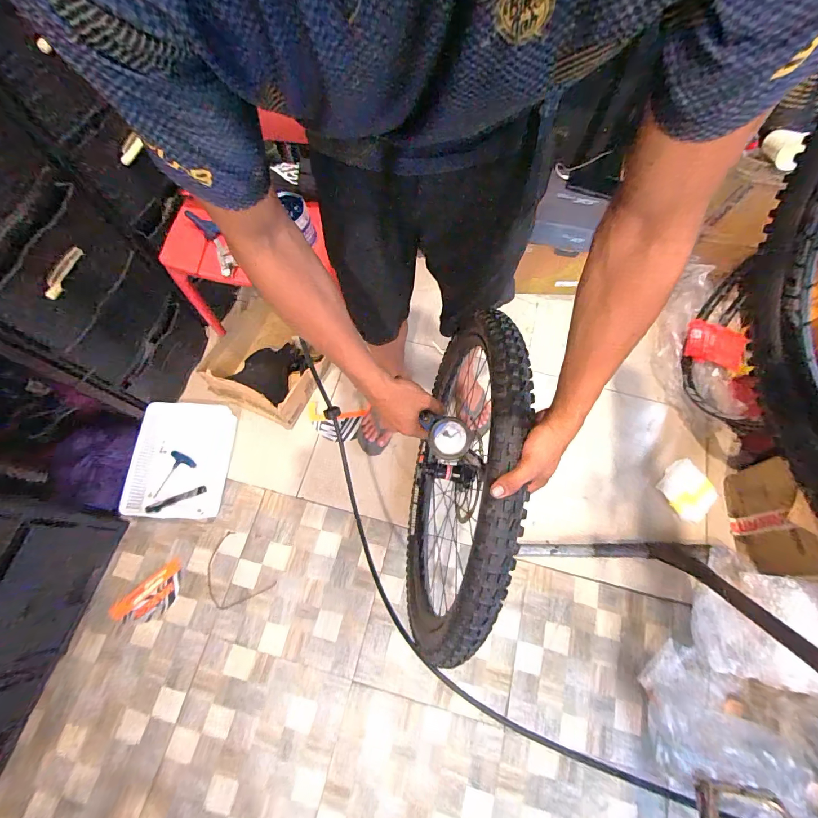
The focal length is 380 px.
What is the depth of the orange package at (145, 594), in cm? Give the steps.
Edges: (111, 618), (181, 563)
Real span ≈ 24.9 cm
Apparent span = √((181 − 111)² + (618 − 563)²) = 89 px
Distance from the camera = focal length × real span / apparent span = 380 × 24.9 / 89 = 106.3 cm
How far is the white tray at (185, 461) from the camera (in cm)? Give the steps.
Edges: (118, 512), (230, 409)
Real span ≈ 45.7 cm
Apparent span = √((230 − 118)² + (512 − 409)²) = 152 px
Distance from the camera = focal length × real span / apparent span = 380 × 45.7 / 152 = 114.2 cm
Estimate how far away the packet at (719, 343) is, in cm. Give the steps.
Edges: (685, 338), (746, 360)
Real span ≈ 21.4 cm
Apparent span = √((746 − 685)² + (360 − 338)²) = 65 px
Distance from the camera = focal length × real span / apparent span = 380 × 21.4 / 65 = 125.1 cm
